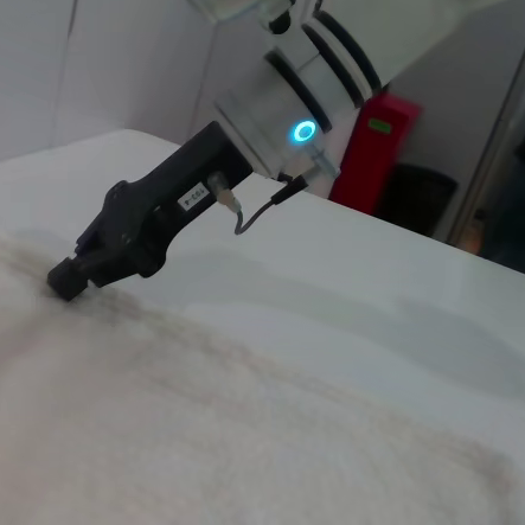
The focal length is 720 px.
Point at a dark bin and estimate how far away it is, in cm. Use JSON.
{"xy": [421, 199], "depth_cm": 263.4}
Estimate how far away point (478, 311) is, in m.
0.63
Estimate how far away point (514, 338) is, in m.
0.59
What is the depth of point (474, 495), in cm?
38.6
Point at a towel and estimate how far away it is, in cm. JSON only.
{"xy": [117, 420], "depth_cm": 37.0}
